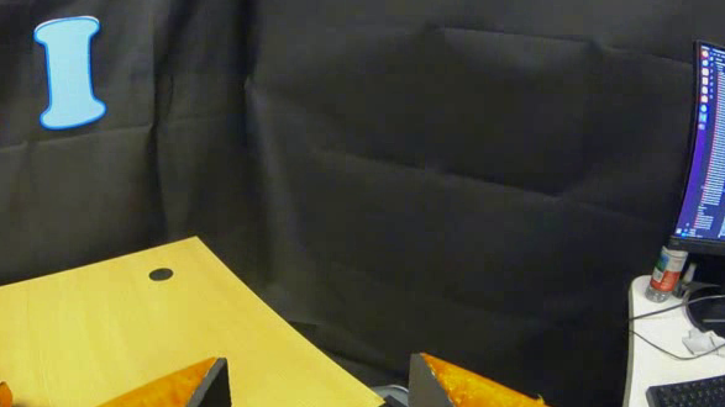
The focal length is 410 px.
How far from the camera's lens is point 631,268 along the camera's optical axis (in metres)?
0.675

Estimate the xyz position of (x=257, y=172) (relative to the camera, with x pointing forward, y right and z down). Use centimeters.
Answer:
(114.2, -29.9, -10.7)

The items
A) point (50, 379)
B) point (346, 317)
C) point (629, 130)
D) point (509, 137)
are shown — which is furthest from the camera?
point (346, 317)

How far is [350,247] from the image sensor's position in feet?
3.408

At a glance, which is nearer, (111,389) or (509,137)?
(111,389)

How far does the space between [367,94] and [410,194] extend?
0.271m

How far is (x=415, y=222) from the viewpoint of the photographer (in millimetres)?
915

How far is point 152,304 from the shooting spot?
0.686 meters

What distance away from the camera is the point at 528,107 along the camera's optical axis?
713 mm

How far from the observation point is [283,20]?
945 mm

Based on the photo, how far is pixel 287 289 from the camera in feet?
3.987

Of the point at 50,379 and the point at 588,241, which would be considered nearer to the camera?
the point at 50,379

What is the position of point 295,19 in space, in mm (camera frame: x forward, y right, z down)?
(925, -153, -533)

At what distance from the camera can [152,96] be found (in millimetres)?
896

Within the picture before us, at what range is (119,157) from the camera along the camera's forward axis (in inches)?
34.09

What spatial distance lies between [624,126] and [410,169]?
1.529ft

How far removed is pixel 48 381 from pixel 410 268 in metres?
0.808

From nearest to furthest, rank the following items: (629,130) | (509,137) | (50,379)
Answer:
(50,379), (629,130), (509,137)

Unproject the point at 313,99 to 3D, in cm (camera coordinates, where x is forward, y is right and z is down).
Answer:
(96.7, -11.5, -29.4)

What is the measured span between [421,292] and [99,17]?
1095 mm

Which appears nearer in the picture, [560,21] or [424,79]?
[560,21]

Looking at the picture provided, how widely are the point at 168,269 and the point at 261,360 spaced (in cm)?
38.7

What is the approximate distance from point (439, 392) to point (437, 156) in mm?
762
